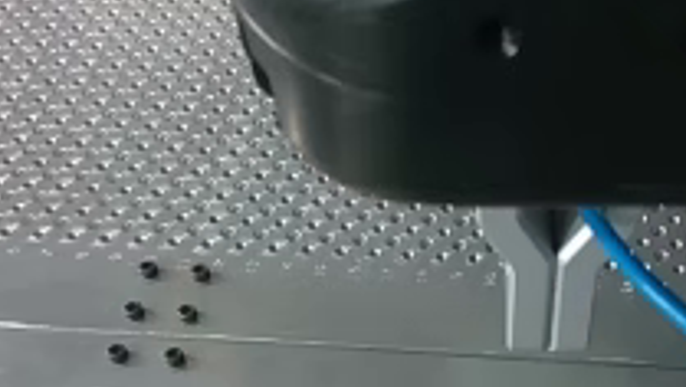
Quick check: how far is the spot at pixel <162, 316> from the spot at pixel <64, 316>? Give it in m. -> 0.054 m
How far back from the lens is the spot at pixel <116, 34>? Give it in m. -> 0.762 m
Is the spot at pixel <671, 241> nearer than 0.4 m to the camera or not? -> nope
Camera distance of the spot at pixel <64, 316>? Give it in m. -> 0.576 m
